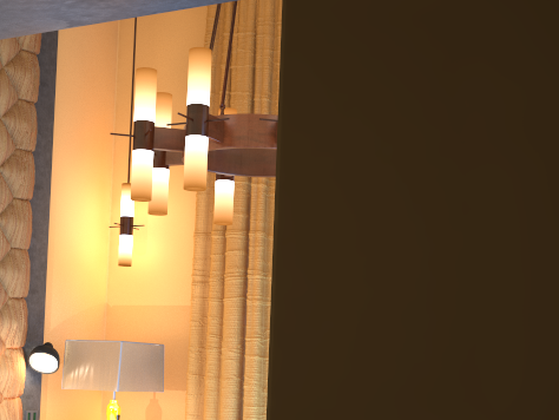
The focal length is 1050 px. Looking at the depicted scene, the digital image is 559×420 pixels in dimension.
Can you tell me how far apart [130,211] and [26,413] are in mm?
1464

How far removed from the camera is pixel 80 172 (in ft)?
22.2

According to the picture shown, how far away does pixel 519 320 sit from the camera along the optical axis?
0.91 meters

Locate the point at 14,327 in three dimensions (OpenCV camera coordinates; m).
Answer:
(-1.54, 0.68, 5.96)

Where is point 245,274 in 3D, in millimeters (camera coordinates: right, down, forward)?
(-204, 390, 6344)

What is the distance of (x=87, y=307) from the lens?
677 centimetres

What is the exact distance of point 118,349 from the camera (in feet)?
19.8

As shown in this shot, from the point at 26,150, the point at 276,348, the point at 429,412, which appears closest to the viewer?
the point at 429,412

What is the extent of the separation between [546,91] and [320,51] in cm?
22

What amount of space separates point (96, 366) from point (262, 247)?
1218mm

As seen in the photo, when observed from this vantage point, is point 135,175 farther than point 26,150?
No

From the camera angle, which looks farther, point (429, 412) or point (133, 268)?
point (133, 268)

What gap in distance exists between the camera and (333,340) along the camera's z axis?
0.99 metres

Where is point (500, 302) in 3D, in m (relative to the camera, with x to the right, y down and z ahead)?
(0.19, 0.08, 0.92)

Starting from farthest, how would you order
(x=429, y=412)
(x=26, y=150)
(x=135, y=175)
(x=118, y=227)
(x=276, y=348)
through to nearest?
(x=118, y=227) > (x=26, y=150) > (x=135, y=175) > (x=276, y=348) > (x=429, y=412)

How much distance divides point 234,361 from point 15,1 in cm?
399

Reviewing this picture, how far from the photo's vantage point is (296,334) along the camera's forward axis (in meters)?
1.00

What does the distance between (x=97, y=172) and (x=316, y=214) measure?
19.9 feet

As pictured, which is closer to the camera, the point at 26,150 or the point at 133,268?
the point at 26,150

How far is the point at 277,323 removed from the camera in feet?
3.33

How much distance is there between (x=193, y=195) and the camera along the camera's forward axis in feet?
22.2

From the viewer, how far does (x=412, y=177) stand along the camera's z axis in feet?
3.21

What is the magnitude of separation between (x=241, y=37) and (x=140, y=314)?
1876mm
